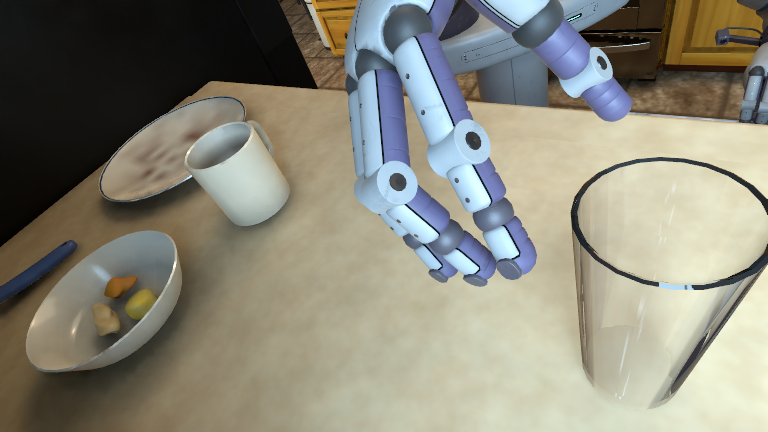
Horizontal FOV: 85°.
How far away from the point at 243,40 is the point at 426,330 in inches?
32.21

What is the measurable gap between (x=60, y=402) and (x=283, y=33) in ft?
2.79

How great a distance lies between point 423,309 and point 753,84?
0.70m

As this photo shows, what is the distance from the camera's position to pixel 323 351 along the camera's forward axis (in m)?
0.35

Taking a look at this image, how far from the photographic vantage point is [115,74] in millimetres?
735

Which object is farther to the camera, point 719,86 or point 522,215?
point 719,86

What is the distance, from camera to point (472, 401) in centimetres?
29.3

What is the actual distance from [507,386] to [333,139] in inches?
15.21

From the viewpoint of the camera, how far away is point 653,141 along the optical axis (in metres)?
0.40

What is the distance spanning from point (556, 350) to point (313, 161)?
36.9 cm

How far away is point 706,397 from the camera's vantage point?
0.832 feet

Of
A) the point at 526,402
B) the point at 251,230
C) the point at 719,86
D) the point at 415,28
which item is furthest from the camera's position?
the point at 719,86

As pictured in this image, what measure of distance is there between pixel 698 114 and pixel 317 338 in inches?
72.19

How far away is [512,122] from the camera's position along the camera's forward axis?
479mm

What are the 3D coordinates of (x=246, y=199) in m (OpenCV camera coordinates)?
(-0.151, -0.018, 0.465)

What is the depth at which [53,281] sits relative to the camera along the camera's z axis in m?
0.55

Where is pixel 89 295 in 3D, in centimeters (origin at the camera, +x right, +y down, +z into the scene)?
(-32.4, 8.8, 46.5)

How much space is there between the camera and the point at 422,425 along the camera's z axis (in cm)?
29.2

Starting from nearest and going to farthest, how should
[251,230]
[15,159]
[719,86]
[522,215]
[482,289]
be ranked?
1. [482,289]
2. [522,215]
3. [251,230]
4. [15,159]
5. [719,86]

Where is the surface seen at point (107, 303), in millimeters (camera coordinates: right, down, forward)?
(-302, 95, 460)

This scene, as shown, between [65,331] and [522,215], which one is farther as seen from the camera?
[65,331]

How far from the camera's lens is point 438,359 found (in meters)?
0.32
